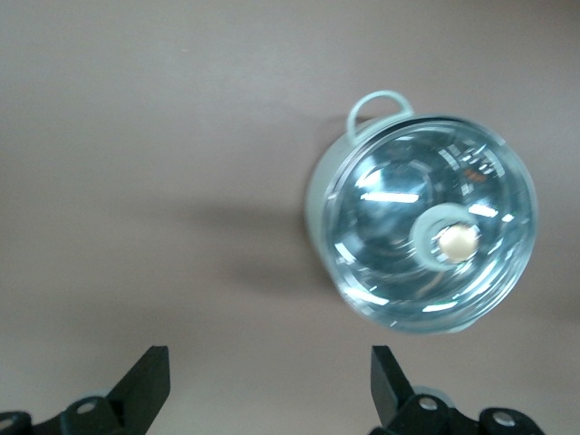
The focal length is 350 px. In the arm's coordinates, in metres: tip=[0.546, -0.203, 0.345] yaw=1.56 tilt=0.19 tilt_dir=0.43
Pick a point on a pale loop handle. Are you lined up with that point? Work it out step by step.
Pale loop handle: at (351, 121)
Where the gripper would land: (264, 202)
Gap right in the image ~ 0.095 m
Gap up in the image ~ 0.106 m
Image right, in the arm's axes = (cos(yaw), sin(yaw)) = (cos(1.56), sin(1.56)) = (0.011, 1.000)
Image up, in the arm's axes = (-sin(yaw), cos(yaw)) = (-1.000, 0.011)
Move = gap right * image right + gap up * image up = 0.095 * (0.011, 1.000) + 0.106 * (-1.000, 0.011) = (-0.105, 0.096) m
Target = tip + move = (0.546, -0.203) + (-0.105, 0.096) = (0.441, -0.107) m
Length of the move = sqrt((-0.105)**2 + 0.096**2) = 0.142 m
Lined up (within 0.02 m)? 0.142 >= 0.02, so no
